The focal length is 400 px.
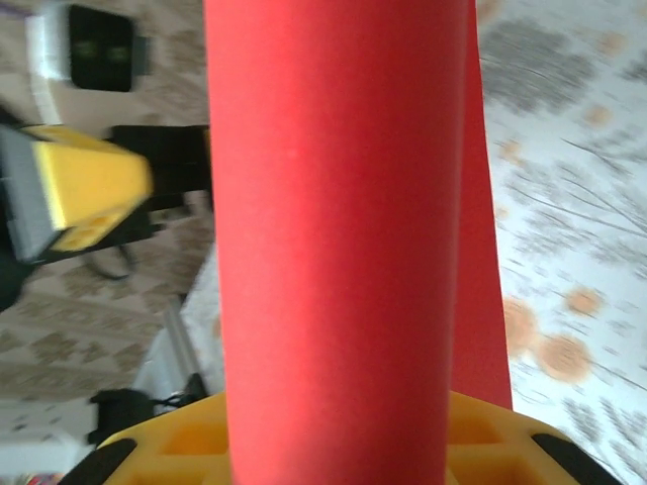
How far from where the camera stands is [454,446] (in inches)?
2.39

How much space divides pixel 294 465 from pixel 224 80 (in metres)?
0.044

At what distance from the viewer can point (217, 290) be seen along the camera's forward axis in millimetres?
638

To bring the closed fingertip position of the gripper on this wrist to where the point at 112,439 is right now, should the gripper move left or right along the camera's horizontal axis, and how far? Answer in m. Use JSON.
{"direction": "left", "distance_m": 0.037}

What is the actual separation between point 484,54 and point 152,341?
752mm

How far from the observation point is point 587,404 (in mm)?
232

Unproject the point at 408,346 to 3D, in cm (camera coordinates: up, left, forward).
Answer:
(-1.2, -0.9, 4.5)

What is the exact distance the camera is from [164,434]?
0.064 m

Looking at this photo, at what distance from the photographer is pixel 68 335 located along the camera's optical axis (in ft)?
2.308

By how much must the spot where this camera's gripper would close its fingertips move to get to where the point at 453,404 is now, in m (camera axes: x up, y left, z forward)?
(0.005, -0.022, -0.020)

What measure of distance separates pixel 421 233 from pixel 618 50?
33.6 centimetres

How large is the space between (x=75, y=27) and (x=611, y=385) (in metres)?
0.349

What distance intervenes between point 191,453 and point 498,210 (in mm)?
300

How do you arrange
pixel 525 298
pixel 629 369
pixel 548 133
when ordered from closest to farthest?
pixel 629 369 < pixel 525 298 < pixel 548 133

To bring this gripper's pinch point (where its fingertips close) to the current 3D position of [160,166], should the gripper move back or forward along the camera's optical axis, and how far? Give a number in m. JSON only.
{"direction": "forward", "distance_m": 0.150}

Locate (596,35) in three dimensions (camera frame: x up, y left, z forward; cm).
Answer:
(15.5, -20.3, 29.3)

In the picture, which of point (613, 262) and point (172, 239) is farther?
point (172, 239)

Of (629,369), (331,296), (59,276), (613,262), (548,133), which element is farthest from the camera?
(59,276)

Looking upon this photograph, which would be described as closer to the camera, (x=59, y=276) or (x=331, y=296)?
(x=331, y=296)

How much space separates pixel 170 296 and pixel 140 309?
59 millimetres

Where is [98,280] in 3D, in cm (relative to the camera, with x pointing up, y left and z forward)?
(-6.7, 40.2, 69.1)

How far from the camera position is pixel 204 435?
7.0 cm

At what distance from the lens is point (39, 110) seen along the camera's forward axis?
21.94 inches

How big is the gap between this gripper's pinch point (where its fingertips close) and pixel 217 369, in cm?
51.8

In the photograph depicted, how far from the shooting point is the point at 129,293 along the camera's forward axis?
2.388 feet

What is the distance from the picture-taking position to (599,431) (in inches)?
8.83
